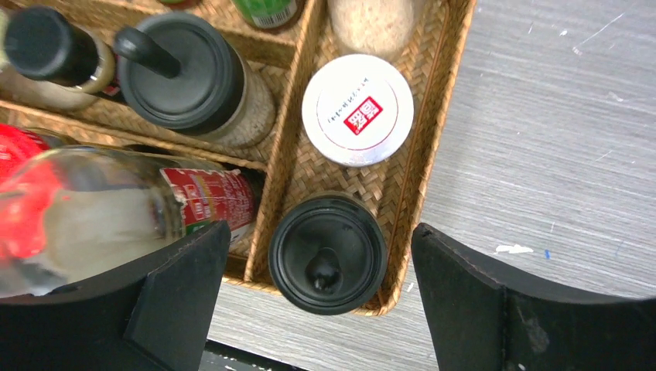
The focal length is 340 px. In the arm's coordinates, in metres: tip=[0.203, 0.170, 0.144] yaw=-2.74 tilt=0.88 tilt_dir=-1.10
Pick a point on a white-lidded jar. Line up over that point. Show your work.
White-lidded jar: pixel (358, 104)
Going straight down, the gripper lands at: (321, 224)
Offset right in the picture ≈ 0.020 m
Offset up in the picture ≈ 0.064 m
Picture right, in the arm's axes = (cos(yaw), sin(yaw)) = (cos(-2.74), sin(-2.74)) = (-0.920, -0.391)
Picture up, in the arm's axes = (-sin(yaw), cos(yaw)) = (0.391, -0.920)
Move = offset right × picture right + offset up × picture up = 0.020 × (-0.920, -0.391) + 0.064 × (0.391, -0.920) = (0.007, -0.067) m
Goal = tip + move = (0.203, 0.170) + (0.007, -0.067) = (0.210, 0.103) m
Distance to move = √(0.007² + (-0.067)²) = 0.067 m
Already lined up (within 0.02 m)? 0.067 ≥ 0.02, so no
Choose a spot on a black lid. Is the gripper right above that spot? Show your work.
Black lid: pixel (326, 249)
Going straight down, the gripper lands at: (321, 224)
Offset right in the picture ≈ 0.004 m
Offset up in the picture ≈ -0.011 m
Picture right, in the arm's axes = (cos(yaw), sin(yaw)) = (cos(-2.74), sin(-2.74)) = (-0.920, -0.391)
Picture up, in the arm's axes = (-sin(yaw), cos(yaw)) = (0.391, -0.920)
Move = offset right × picture right + offset up × picture up = 0.004 × (-0.920, -0.391) + (-0.011) × (0.391, -0.920) = (-0.008, 0.009) m
Goal = tip + move = (0.203, 0.170) + (-0.008, 0.009) = (0.195, 0.179) m
Distance to move = √((-0.008)² + 0.009²) = 0.012 m
Lined up (within 0.02 m)? 0.012 < 0.02, so yes
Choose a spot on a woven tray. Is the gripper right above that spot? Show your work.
Woven tray: pixel (388, 185)
Going straight down, the gripper lands at: (321, 224)
Offset right in the picture ≈ 0.047 m
Offset up in the picture ≈ 0.022 m
Picture right, in the arm's axes = (cos(yaw), sin(yaw)) = (cos(-2.74), sin(-2.74)) = (-0.920, -0.391)
Picture up, in the arm's axes = (-sin(yaw), cos(yaw)) = (0.391, -0.920)
Move = offset right × picture right + offset up × picture up = 0.047 × (-0.920, -0.391) + 0.022 × (0.391, -0.920) = (-0.035, -0.039) m
Goal = tip + move = (0.203, 0.170) + (-0.035, -0.039) = (0.168, 0.131) m
Distance to move = √((-0.035)² + (-0.039)²) = 0.052 m
Lined up (within 0.02 m)? 0.052 ≥ 0.02, so no
